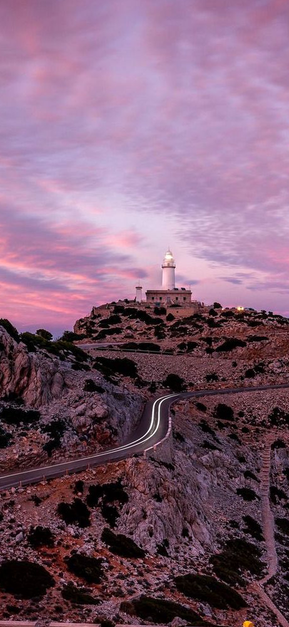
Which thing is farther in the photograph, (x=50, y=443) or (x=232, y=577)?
(x=50, y=443)

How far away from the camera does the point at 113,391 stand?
56901mm

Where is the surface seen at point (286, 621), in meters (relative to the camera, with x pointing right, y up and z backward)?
(8.36, -18.16, -31.06)

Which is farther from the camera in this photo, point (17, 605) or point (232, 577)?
point (232, 577)

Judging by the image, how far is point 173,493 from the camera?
3981cm

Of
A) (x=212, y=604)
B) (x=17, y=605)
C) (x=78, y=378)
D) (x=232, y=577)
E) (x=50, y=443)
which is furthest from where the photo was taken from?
(x=78, y=378)

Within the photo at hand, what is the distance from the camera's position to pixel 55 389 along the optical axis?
170ft

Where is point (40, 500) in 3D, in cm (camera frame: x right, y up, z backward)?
(-650, -1171, -3308)

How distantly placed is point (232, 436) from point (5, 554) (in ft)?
131

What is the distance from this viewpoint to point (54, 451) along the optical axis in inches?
1675

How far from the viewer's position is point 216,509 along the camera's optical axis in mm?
45919

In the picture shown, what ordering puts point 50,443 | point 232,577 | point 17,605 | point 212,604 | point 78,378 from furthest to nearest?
point 78,378 → point 50,443 → point 232,577 → point 212,604 → point 17,605

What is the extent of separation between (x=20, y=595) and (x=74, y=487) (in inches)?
478

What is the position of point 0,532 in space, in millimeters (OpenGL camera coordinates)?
(-7946, -12101, -29162)

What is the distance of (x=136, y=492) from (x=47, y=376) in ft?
60.6

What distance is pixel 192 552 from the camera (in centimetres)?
3609

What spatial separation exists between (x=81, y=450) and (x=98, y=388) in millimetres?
10318

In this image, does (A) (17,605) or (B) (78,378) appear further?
(B) (78,378)

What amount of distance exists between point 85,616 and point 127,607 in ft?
8.06

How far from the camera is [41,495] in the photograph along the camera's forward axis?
3372 cm

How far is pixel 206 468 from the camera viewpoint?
5186 centimetres

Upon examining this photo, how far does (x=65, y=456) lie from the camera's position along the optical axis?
42.9 metres

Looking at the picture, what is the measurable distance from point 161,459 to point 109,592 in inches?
704
